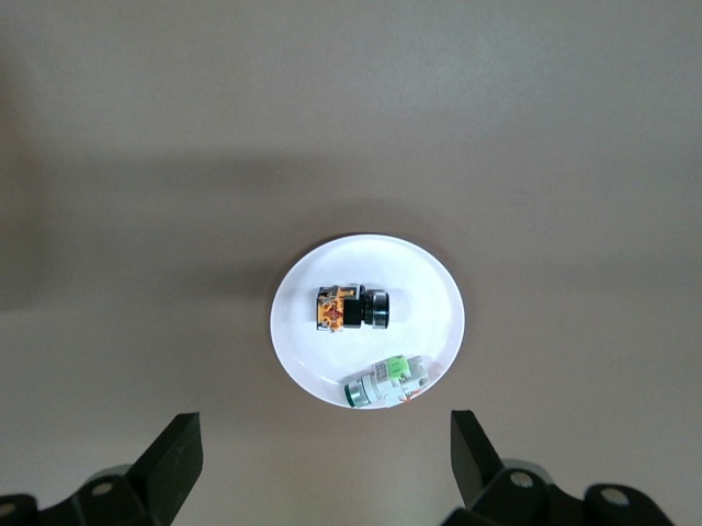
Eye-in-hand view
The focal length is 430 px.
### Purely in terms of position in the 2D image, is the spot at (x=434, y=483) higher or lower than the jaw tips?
lower

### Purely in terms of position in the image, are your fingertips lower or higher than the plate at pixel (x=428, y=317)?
lower

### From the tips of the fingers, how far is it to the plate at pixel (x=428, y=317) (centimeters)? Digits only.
26.8

